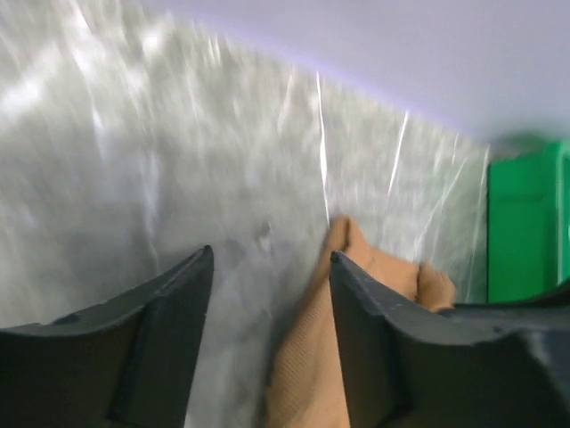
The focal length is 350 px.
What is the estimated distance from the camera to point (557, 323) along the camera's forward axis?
0.189 metres

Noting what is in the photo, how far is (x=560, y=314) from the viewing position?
19.8 cm

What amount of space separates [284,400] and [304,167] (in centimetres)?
11.7

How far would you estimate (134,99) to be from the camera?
5.31 inches

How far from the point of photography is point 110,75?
0.130m

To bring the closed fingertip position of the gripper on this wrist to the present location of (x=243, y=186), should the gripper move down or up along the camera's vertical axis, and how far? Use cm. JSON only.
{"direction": "up", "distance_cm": 3.2}

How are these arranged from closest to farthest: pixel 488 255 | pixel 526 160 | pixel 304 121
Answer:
pixel 304 121, pixel 526 160, pixel 488 255

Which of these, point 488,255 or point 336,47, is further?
point 488,255

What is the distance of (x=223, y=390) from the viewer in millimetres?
160

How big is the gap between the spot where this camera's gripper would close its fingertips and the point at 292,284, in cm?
4.3

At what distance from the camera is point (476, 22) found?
0.153 metres

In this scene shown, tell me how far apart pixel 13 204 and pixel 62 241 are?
0.060 ft

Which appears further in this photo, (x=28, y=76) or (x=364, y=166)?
(x=364, y=166)

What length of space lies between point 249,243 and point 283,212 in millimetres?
26

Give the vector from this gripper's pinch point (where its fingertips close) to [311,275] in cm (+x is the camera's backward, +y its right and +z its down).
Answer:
(-4.6, 2.1, 1.6)

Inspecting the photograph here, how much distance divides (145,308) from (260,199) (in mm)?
97

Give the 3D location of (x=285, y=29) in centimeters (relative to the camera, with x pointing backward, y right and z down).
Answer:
(-15.6, 0.1, -8.4)

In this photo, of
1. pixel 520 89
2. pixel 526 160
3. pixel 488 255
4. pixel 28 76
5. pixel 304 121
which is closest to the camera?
pixel 28 76

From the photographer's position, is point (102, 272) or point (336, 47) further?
point (336, 47)

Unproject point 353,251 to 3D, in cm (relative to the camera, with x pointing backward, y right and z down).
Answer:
(-20.6, 4.1, 2.1)

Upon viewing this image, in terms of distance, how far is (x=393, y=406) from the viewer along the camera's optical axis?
0.217ft

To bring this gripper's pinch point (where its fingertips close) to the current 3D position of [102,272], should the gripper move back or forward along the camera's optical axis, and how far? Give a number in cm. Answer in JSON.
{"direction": "back", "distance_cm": 2.1}

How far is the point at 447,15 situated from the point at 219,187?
0.405ft

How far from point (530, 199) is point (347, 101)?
0.216 meters

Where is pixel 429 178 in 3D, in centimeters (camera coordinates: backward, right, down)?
(-27.7, 11.6, -3.0)

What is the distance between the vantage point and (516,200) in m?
0.323

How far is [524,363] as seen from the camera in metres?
0.035
